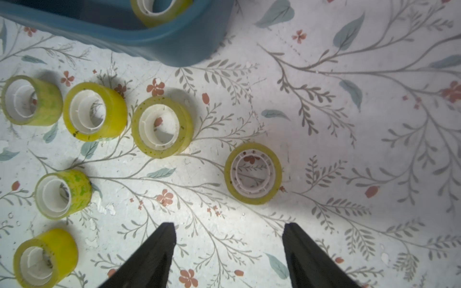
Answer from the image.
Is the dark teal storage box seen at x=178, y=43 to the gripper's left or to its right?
Left
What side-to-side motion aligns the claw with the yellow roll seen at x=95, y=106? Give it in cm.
Left: 13.2 cm
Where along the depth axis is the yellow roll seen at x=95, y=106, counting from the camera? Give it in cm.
Roughly 15.8 cm
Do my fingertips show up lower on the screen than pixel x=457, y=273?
No
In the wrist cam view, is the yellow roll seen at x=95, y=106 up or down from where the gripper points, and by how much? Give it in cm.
Up: 4.6 cm
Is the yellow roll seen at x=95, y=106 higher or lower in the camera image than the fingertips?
Higher
